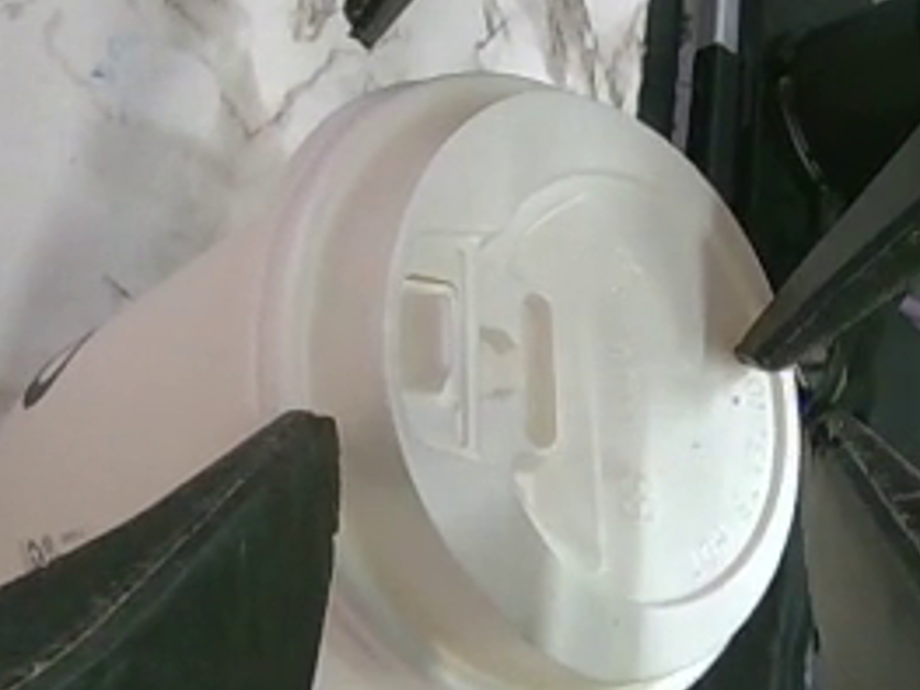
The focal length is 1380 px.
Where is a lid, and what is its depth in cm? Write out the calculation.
Location: (599, 467)
Opposite edges: (576, 97), (607, 681)
Span in the image = √((607 - 576)² + (681 - 97)²) = 585 px
Physical span ≈ 7.7 cm
Distance from the camera = focal length · physical span / span in the image = 1380 · 7.7 / 585 = 18.2 cm
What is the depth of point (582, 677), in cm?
16.3
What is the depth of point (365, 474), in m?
0.153
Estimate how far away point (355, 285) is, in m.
0.159
